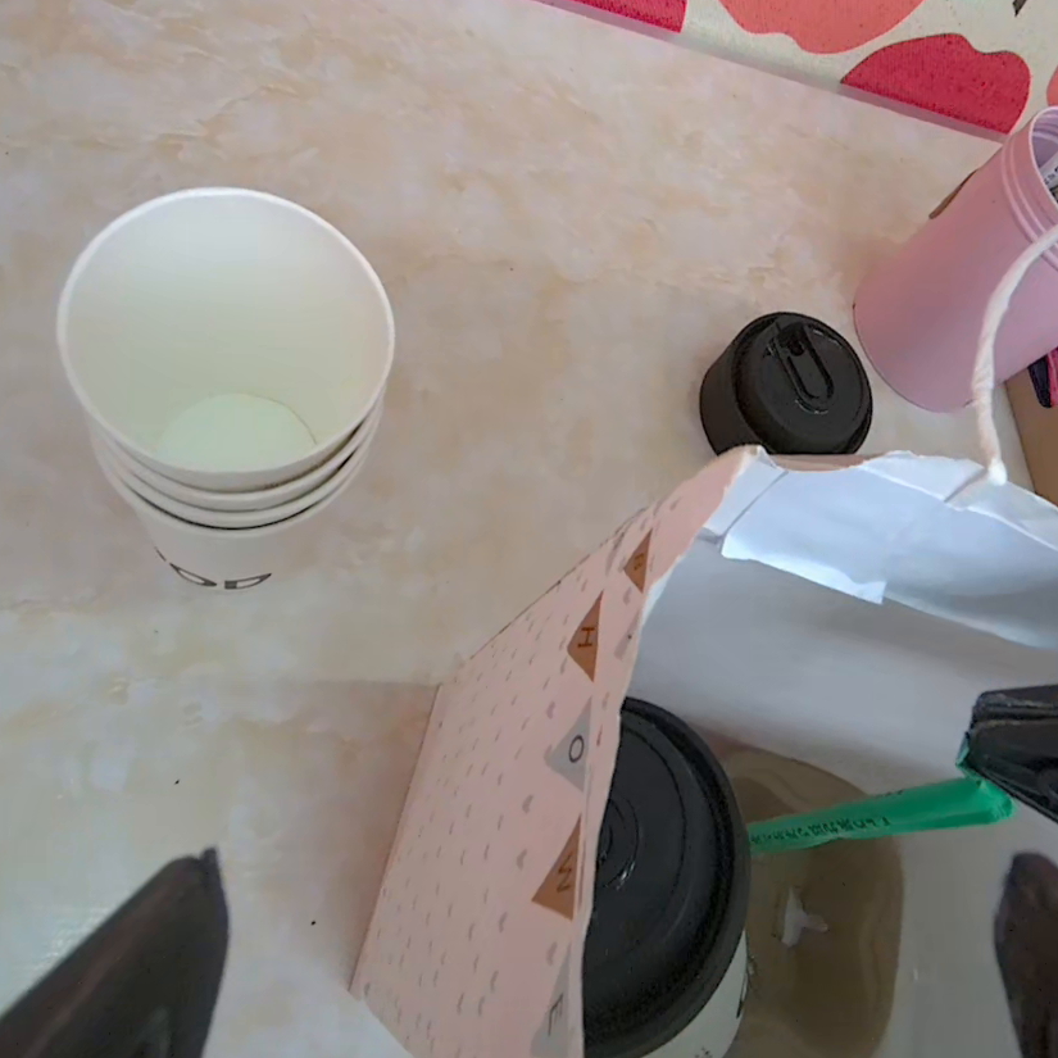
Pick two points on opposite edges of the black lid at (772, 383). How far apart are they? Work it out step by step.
Actual span ≈ 8.8 cm
Endpoints: (704, 383), (868, 383)
Span in pixels = 868 - 704 = 164 px
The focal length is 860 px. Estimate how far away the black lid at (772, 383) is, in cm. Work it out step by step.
Distance = focal length * actual span / span in pixels = 860 * 8.8 / 164 = 46.1 cm
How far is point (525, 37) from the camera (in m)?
0.571
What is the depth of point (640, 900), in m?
0.205
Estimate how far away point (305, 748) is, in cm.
34.9
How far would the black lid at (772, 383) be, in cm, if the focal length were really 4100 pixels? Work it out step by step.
Distance = focal length * actual span / span in pixels = 4100 * 8.8 / 164 = 220.0 cm
